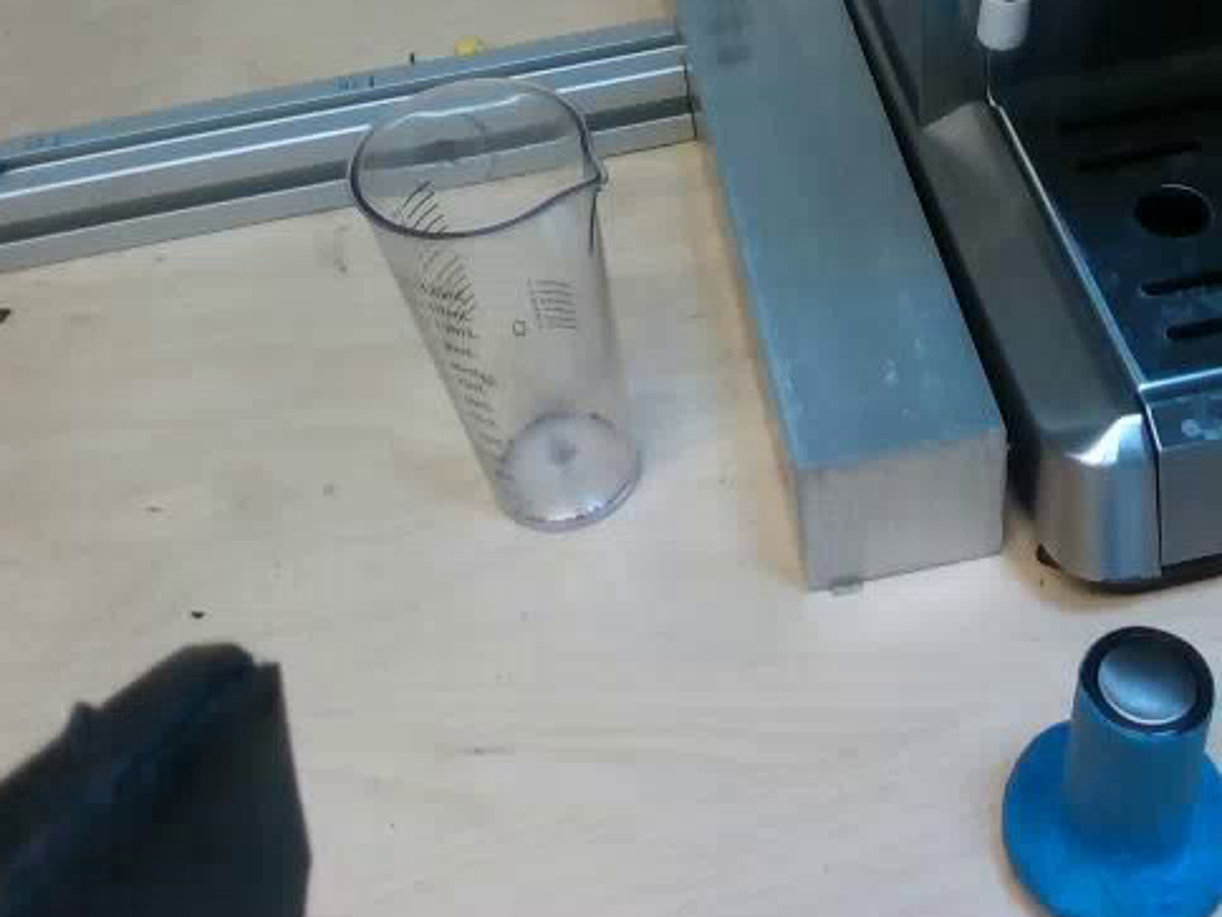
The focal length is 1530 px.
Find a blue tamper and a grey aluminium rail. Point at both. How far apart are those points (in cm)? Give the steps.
Blue tamper: pixel (1124, 789), depth ≈ 30.8 cm
Grey aluminium rail: pixel (306, 135), depth ≈ 48.3 cm
Gap in the image plane ≈ 27.0 cm
Depth gap = 48.3 - 30.8 = 17.5 cm
Straight-line distance = √(gap in the image plane² + depth gap²) = √(27.0² + 17.5²) = 32.2 cm
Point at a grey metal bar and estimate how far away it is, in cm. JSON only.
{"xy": [824, 233], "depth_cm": 40.3}
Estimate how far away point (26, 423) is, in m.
0.45
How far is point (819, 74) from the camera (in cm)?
44.8
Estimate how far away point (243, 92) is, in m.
0.55
